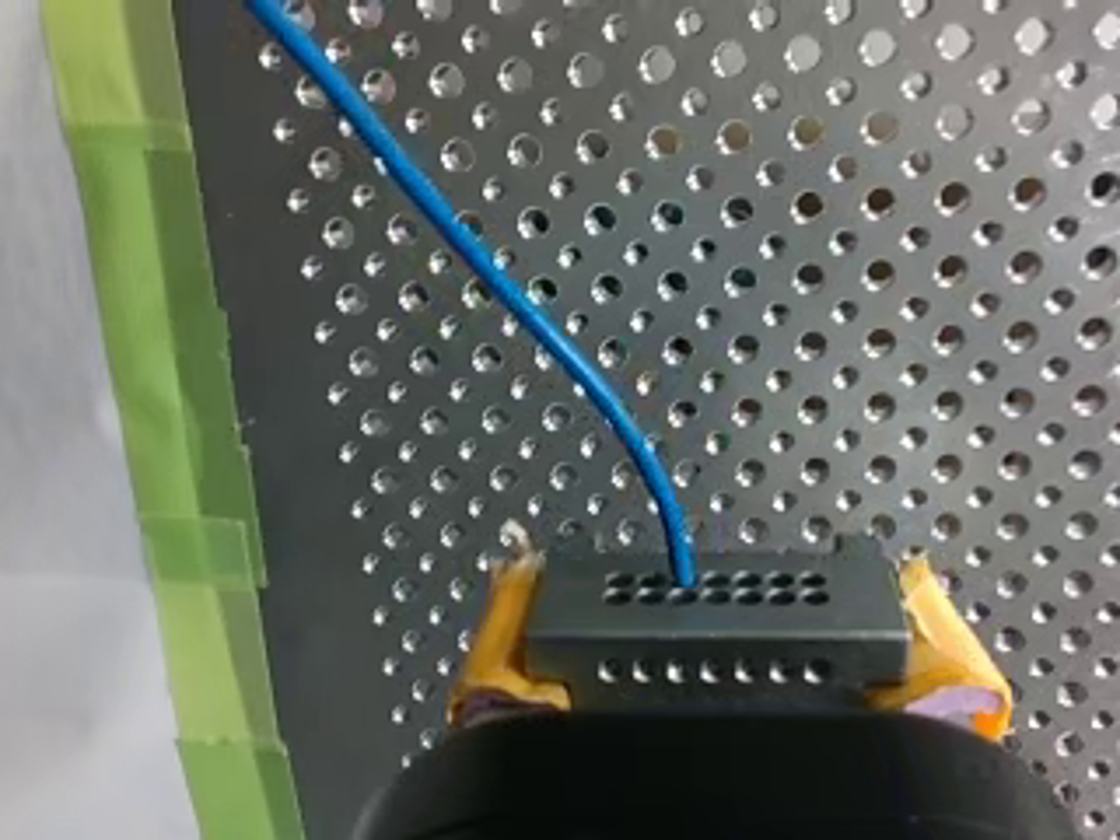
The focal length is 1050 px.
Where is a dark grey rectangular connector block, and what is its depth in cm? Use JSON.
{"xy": [785, 635], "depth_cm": 11.1}
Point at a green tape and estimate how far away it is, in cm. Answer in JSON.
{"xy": [113, 57], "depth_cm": 30.6}
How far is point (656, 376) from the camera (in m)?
0.326
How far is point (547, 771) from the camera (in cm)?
8.0
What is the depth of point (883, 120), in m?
0.291
